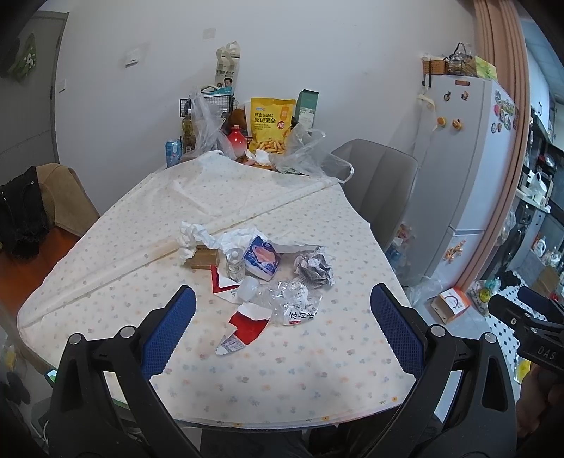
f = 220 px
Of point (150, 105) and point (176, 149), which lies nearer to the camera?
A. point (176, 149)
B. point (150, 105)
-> A. point (176, 149)
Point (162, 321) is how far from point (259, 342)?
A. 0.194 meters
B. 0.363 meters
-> A. 0.194 meters
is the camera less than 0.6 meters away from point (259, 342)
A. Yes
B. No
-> A. Yes
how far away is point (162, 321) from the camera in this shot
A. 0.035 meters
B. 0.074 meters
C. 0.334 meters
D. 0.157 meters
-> B. 0.074 meters
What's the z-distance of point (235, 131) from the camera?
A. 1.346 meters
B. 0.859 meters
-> B. 0.859 meters
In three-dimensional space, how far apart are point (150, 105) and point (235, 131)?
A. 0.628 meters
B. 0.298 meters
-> A. 0.628 meters
